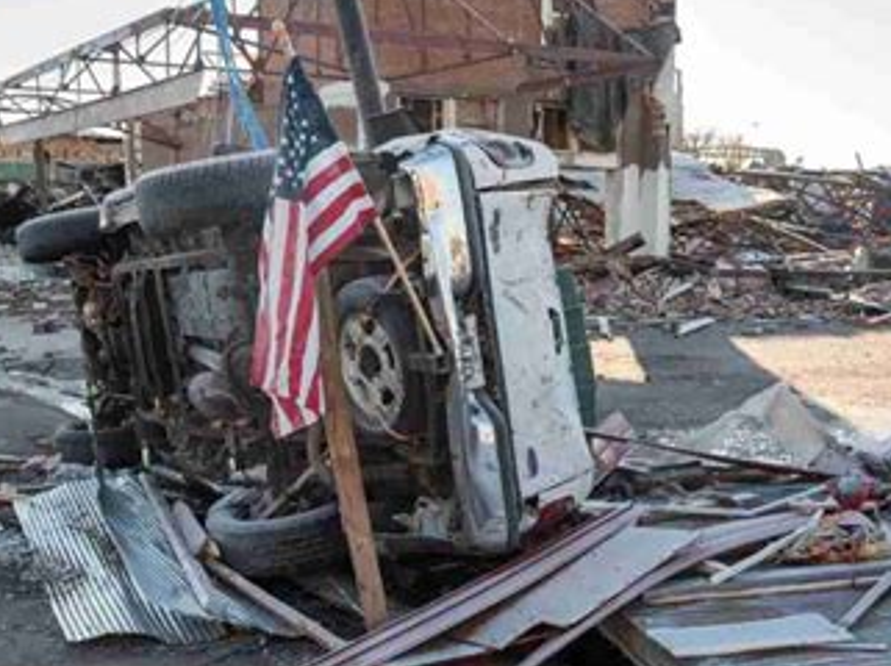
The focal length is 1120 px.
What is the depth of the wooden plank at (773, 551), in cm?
391.4
